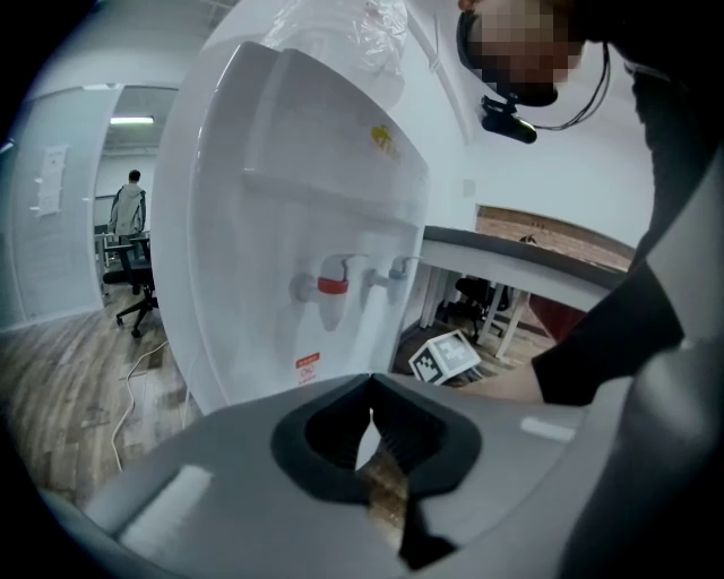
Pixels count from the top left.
### So which is further, the taps at pixel (330, 285) or the point at (367, 201)?
It would be the point at (367, 201).

### closer to camera: the point at (514, 285) or the point at (511, 342)?
It looks like the point at (514, 285) is nearer.

### Can you tell how far the point at (244, 216) is from the camera?
Looks like 8.4 cm.

### For the point at (342, 198) and the point at (234, 205), whose distance to the camera is larger?
My answer is the point at (342, 198).

### Depth estimate for the point at (485, 166), please.
It's 152.0 cm away.

### So how far is the taps at pixel (330, 285) from the point at (511, 342)?
Roughly 204.7 cm in a straight line.

